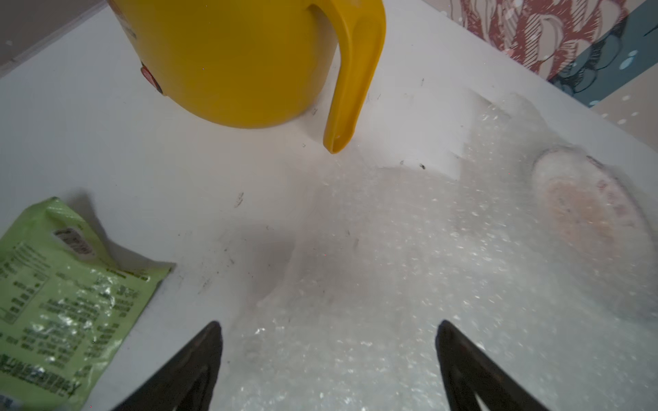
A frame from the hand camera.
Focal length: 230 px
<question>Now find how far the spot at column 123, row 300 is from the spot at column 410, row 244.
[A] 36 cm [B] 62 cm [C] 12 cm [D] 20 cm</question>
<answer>D</answer>
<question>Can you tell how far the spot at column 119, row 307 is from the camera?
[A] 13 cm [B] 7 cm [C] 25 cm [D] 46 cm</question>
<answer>A</answer>
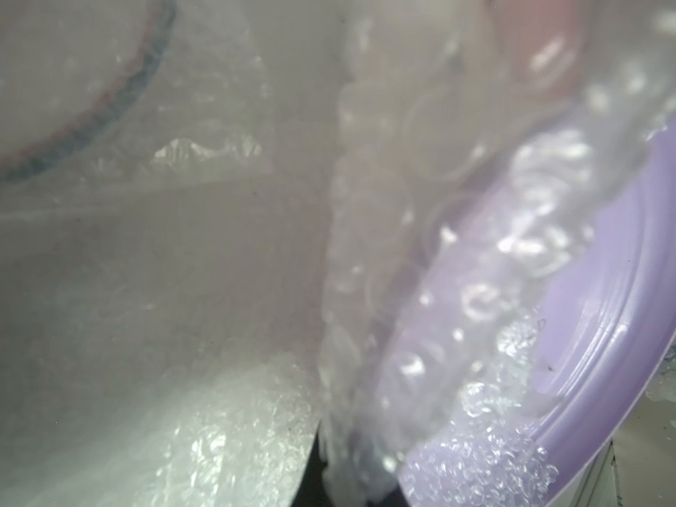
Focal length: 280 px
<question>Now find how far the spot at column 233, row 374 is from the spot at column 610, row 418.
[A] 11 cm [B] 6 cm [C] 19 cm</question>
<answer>C</answer>
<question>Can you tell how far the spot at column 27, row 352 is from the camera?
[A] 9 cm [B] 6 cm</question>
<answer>A</answer>
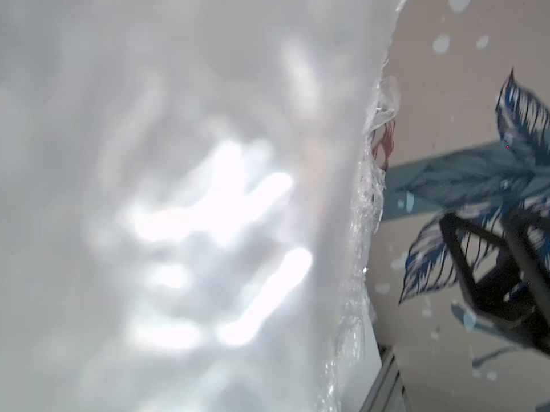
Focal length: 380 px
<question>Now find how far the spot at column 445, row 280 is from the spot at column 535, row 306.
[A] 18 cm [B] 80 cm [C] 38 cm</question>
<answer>C</answer>
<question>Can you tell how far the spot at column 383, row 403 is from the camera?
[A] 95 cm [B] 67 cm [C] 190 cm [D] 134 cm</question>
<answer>B</answer>
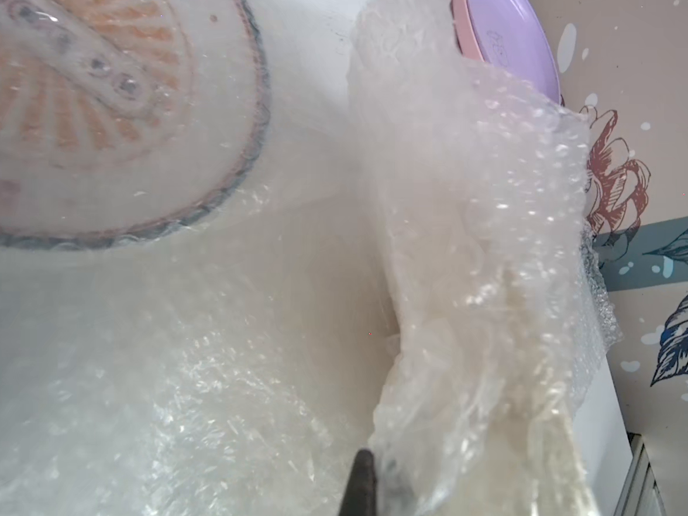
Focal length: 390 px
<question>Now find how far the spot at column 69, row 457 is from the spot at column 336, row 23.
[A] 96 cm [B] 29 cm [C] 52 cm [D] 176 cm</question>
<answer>B</answer>
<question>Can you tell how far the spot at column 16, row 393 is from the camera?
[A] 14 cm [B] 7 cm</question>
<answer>A</answer>
